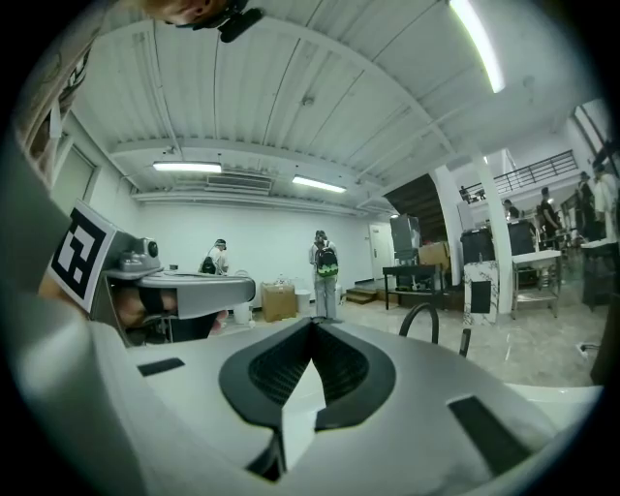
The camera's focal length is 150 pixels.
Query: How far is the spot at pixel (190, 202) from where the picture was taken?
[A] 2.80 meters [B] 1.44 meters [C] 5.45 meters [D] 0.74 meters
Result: [A]
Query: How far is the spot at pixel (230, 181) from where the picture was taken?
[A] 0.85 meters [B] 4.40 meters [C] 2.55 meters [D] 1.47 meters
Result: [C]
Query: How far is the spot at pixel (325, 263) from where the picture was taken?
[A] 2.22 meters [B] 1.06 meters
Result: [A]
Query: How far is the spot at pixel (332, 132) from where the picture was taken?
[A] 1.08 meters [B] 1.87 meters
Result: [B]
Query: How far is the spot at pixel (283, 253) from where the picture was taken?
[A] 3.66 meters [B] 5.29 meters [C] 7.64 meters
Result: [A]
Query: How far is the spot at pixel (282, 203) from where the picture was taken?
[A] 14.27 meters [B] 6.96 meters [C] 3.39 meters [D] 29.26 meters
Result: [C]
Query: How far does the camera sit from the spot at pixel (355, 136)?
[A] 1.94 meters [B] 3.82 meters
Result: [A]
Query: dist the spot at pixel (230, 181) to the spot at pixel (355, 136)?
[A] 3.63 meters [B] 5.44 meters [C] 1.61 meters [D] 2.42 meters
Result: [D]
